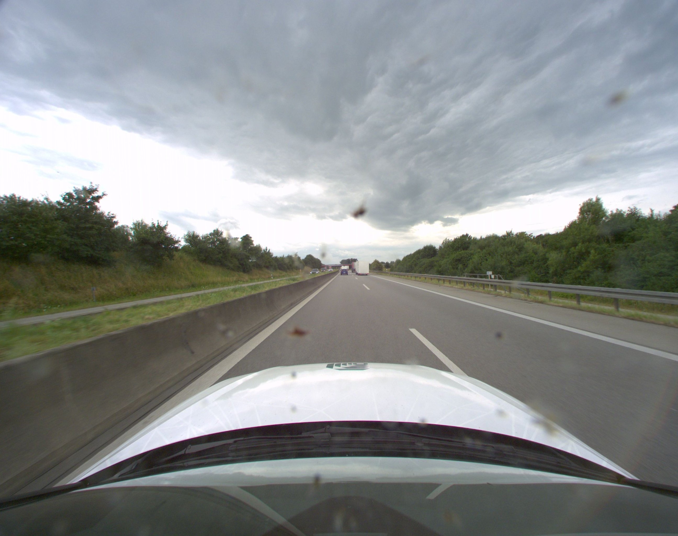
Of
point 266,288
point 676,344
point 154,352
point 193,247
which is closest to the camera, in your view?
point 154,352

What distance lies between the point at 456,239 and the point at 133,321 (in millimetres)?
79880

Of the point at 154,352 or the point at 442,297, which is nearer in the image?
the point at 154,352

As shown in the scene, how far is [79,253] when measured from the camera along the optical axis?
21185 mm

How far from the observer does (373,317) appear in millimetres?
7765

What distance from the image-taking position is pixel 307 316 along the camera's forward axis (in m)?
8.00

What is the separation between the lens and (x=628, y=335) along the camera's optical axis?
5356 mm

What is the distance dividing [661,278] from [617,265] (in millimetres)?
8891

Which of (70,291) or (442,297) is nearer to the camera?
(442,297)

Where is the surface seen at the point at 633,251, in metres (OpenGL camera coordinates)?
(27.93, 1.43, -24.42)

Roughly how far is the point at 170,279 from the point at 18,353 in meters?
31.9

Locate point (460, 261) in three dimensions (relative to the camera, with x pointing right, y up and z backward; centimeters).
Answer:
(2729, 122, -5945)

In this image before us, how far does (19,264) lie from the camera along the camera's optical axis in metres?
18.5

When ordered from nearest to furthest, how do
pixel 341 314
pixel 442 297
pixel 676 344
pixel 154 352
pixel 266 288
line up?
pixel 154 352 < pixel 676 344 < pixel 341 314 < pixel 266 288 < pixel 442 297

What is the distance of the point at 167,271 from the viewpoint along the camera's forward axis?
3170 centimetres

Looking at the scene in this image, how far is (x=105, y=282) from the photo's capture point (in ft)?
72.1

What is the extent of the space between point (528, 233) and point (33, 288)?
6927 centimetres

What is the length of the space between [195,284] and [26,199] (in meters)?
16.2

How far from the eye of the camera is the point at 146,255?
2996 cm

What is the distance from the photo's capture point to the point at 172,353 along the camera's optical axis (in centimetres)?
364

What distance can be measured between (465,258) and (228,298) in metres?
59.8

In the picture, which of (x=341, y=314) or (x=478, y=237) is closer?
(x=341, y=314)

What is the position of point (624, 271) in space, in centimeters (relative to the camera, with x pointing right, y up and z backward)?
(2640, -42, -2382)
